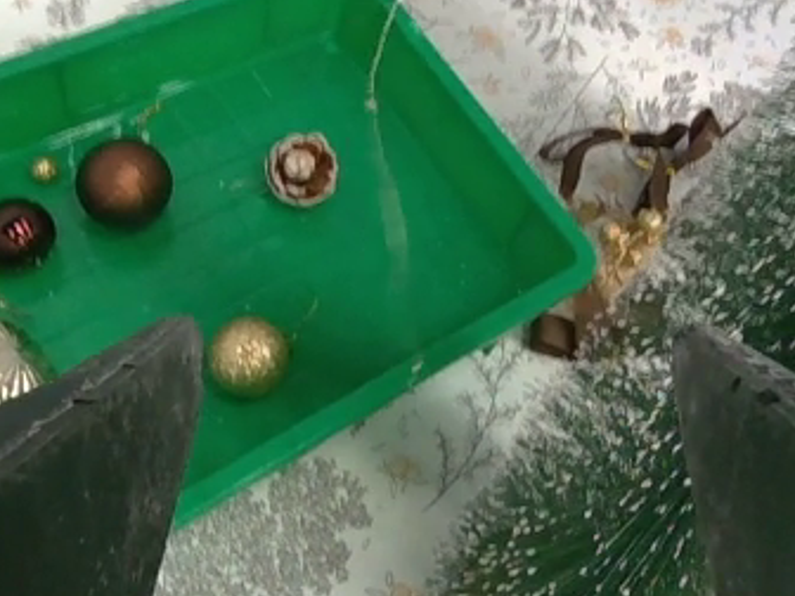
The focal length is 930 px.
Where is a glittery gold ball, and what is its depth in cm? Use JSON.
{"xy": [247, 353], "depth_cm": 43.4}
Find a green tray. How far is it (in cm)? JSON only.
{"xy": [436, 247], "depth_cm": 52.4}
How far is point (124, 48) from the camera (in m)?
0.48
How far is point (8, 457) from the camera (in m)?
0.09
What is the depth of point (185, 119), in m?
0.53
